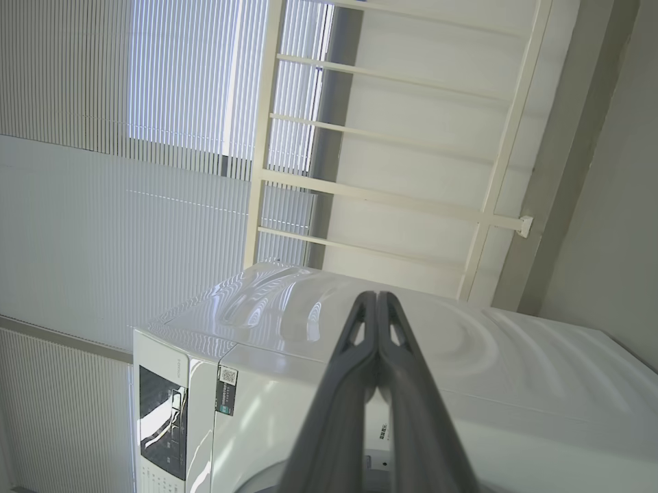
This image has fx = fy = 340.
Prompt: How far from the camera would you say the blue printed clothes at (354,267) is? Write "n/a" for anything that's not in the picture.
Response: n/a

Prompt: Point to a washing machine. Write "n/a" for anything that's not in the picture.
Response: (511,370)

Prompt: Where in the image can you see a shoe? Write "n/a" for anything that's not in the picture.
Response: n/a

